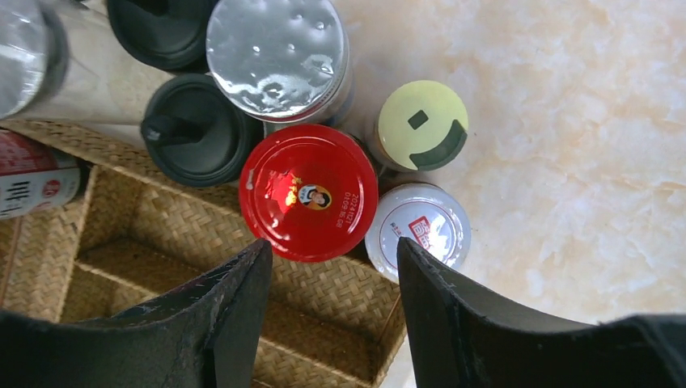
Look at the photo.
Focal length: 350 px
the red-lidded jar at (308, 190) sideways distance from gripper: Left 12 millimeters.
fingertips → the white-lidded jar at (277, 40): 86 millimeters.
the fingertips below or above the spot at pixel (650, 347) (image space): Above.
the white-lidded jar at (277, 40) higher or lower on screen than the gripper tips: Higher.
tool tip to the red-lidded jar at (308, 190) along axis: 26 millimeters.
